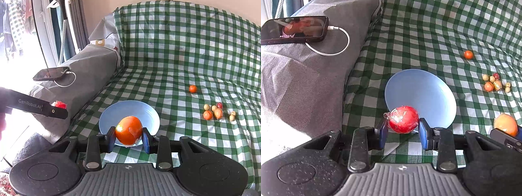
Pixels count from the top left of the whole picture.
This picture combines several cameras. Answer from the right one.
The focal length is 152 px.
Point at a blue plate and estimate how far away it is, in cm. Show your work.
Pixel: (428, 91)
Opposite edges: (387, 82), (456, 110)
Span in pixels = √((456 - 387)² + (110 - 82)²) = 74 px
Actual span ≈ 19.3 cm
Depth = focal length · actual span / span in pixels = 152 · 19.3 / 74 = 39.6 cm
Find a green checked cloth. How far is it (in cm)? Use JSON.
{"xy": [479, 15], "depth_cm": 62.4}
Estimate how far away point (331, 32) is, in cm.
26.0
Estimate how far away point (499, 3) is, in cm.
56.8
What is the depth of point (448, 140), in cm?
8.4
